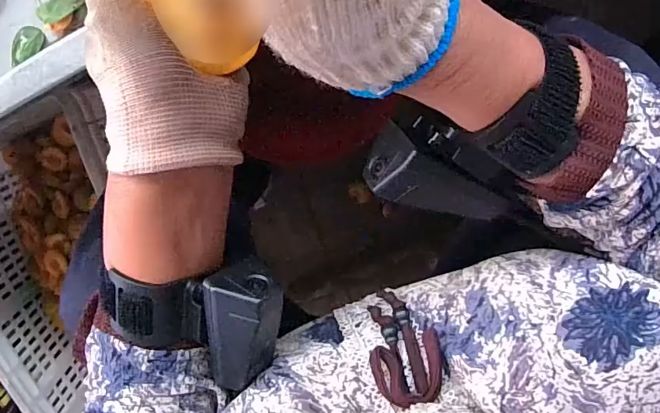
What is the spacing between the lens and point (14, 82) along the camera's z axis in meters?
0.28

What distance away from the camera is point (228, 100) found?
21.4 centimetres

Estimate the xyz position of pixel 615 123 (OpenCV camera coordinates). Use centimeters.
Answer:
(11.6, -3.1, 17.0)

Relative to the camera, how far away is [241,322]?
0.22 m

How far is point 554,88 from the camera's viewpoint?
162mm

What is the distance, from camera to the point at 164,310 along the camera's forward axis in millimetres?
226

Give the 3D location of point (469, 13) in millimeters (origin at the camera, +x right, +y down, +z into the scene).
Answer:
(47, -64, 148)

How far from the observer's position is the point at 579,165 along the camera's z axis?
17.7cm

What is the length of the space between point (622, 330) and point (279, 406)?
163 millimetres

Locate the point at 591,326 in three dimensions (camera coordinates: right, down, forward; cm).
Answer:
(11.6, 5.7, 19.1)

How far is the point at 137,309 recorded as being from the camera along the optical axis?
8.78 inches

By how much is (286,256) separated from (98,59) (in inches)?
25.30

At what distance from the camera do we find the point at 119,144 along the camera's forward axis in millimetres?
191

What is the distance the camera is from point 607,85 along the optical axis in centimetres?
16.8
